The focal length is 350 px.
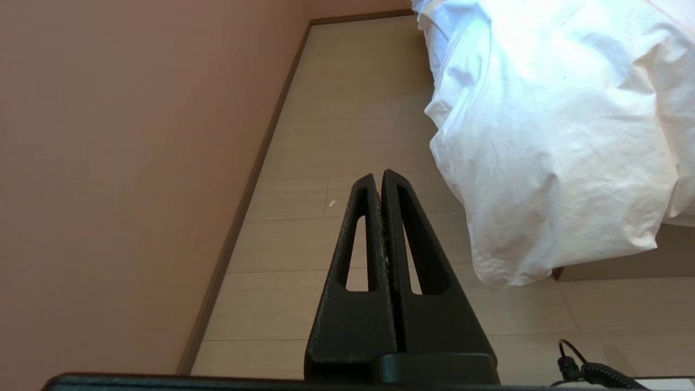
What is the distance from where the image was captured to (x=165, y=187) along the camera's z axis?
76.3 centimetres

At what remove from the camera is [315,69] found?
1.97 metres

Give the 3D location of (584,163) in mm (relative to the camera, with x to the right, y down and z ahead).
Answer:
(314, -50, 468)

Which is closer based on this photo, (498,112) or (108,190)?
(498,112)

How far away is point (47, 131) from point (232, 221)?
0.60 m

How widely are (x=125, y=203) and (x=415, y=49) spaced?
1810 millimetres

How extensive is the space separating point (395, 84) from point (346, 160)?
24.70 inches

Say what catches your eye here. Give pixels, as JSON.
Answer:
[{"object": "black cable", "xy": [586, 369]}]

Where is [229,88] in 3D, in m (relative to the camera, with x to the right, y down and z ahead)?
(-0.369, -0.355, 1.120)

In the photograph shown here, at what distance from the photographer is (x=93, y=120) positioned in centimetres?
58.3

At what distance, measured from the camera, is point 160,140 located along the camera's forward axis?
2.484ft

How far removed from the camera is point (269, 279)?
3.154ft

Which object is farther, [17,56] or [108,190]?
[108,190]

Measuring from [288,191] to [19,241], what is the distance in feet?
2.65

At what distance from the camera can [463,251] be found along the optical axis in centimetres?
96.3

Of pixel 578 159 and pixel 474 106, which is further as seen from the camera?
pixel 474 106

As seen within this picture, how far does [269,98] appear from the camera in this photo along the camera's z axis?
4.916ft

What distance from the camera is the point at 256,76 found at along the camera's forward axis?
53.21 inches
